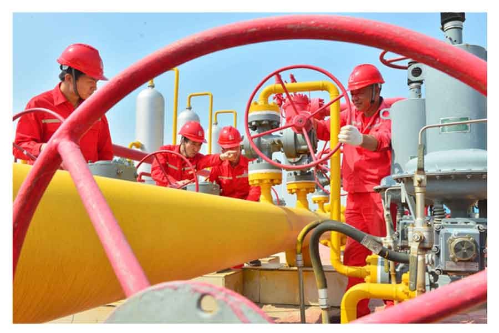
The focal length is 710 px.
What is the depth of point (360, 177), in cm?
423.7
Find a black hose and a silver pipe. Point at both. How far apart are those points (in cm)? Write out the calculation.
Black hose: pixel (351, 234), depth: about 328.0 cm
Silver pipe: pixel (301, 295), depth: about 377.5 cm
Offset in the image plane: about 41.9 cm
Depth offset = 377.5 - 328.0 = 49.5 cm
Straight-line distance = sqrt(offset in the image plane^2 + depth offset^2) = sqrt(41.9^2 + 49.5^2) = 64.9 cm
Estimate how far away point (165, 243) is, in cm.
254.0
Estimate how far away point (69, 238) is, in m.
2.25
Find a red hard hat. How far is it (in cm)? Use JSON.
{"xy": [83, 60], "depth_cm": 378.7}
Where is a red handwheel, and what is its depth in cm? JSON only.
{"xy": [295, 119], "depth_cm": 418.0}
